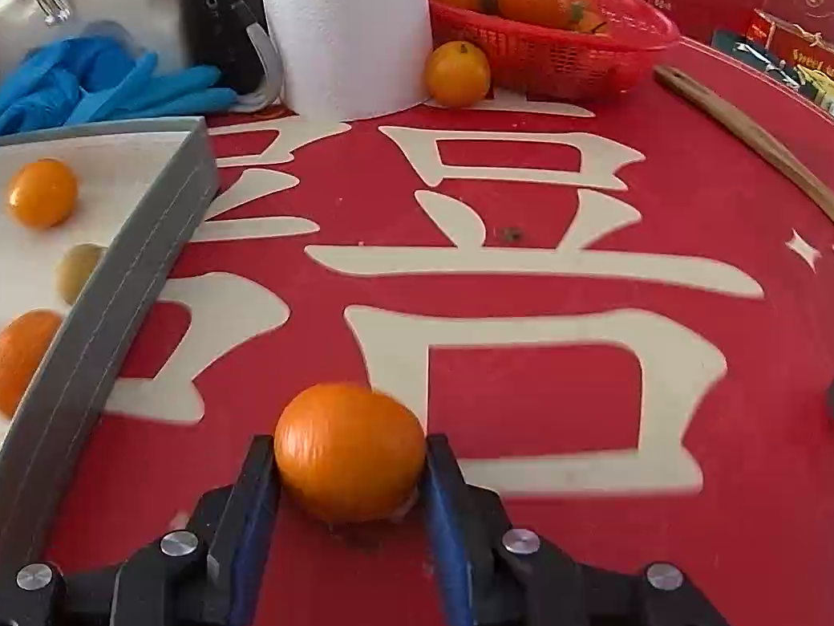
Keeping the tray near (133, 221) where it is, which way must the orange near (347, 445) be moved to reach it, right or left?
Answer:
left
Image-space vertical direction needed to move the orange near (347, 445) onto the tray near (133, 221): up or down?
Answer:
up
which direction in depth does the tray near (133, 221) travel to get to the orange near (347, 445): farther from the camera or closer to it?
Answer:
closer
